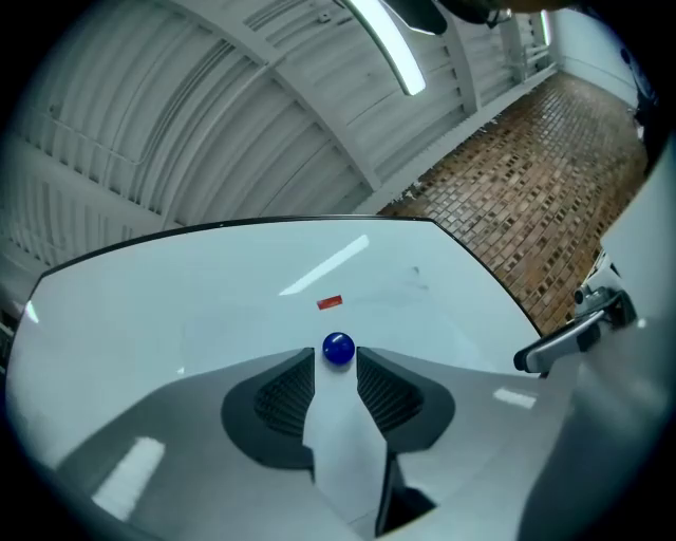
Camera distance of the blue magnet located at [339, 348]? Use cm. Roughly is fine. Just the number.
13
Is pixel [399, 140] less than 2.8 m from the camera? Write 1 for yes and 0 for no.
1
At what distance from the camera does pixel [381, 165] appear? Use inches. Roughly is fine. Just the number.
56
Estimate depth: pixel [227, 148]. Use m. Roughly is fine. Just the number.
0.92
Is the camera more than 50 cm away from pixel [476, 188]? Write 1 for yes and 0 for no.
1
